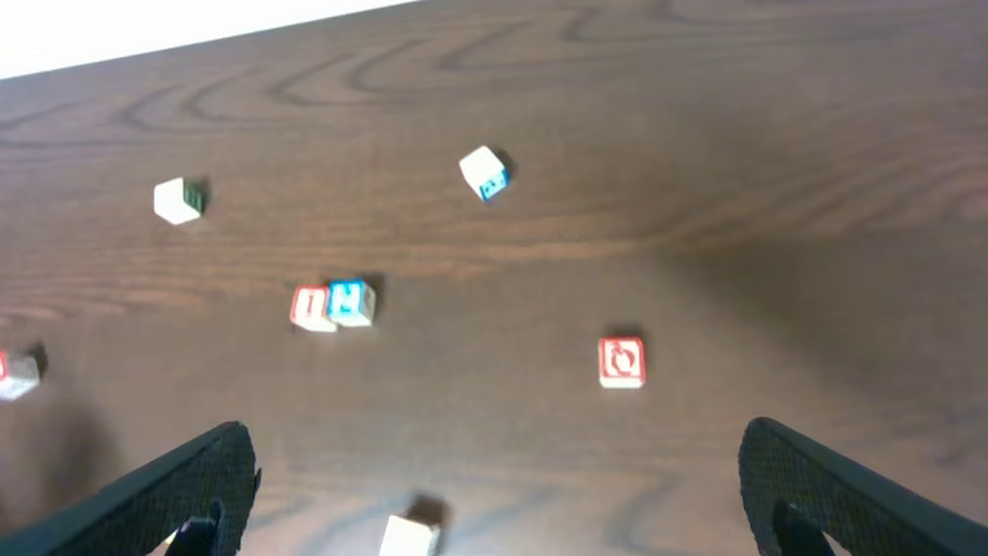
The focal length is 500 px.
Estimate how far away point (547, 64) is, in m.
0.51
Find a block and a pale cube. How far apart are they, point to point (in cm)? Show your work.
Block: pixel (622, 349), depth ≈ 36.9 cm
Pale cube: pixel (179, 198), depth ≈ 49.0 cm
Offset in the image plane ≈ 42.4 cm
Depth offset = 49.0 - 36.9 = 12.1 cm
Distance = √(offset in the image plane² + depth offset²) = √(42.4² + 12.1²) = 44.1 cm
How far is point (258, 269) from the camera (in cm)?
48.1
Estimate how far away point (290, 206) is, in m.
0.50
